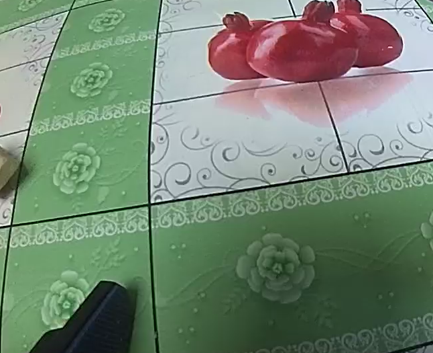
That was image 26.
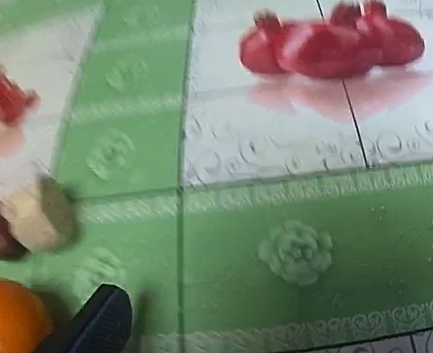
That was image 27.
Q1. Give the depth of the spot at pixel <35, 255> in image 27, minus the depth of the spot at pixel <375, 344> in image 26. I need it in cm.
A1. 4.8 cm

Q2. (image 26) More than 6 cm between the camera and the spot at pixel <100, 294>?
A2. yes

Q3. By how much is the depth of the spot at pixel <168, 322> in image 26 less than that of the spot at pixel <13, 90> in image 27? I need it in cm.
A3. 9.3 cm

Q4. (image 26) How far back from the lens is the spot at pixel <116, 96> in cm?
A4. around 17.0 cm

